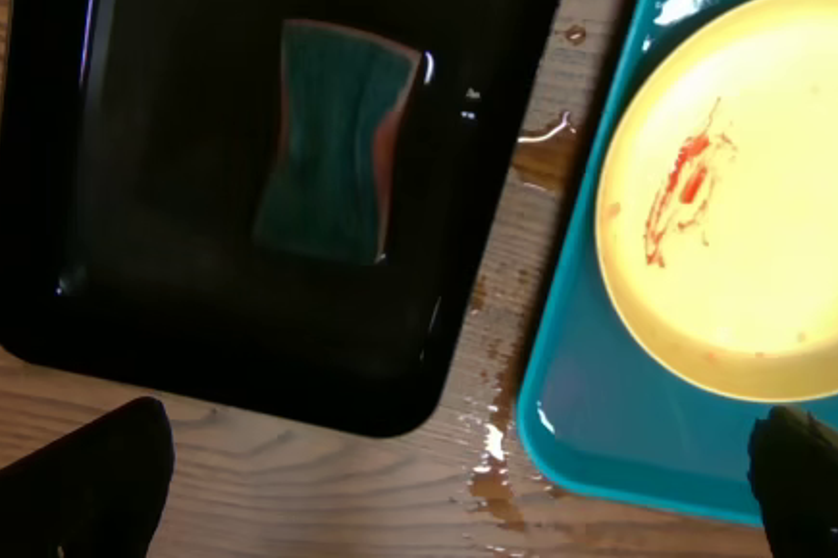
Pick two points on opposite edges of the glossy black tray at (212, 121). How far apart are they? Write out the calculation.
Actual span ~ 19.6 cm
Edges: (4, 99), (511, 153)
Span in pixels = sqrt((511 - 4)**2 + (153 - 99)**2) = 510 px
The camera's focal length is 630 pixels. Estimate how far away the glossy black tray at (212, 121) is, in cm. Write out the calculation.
Depth = focal length * actual span / span in pixels = 630 * 19.6 / 510 = 24.2 cm
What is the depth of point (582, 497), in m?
0.327
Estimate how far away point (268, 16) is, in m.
0.257
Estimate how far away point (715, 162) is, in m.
0.280
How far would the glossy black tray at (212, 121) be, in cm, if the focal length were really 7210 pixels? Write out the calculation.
Depth = focal length * actual span / span in pixels = 7210 * 19.6 / 510 = 277.1 cm
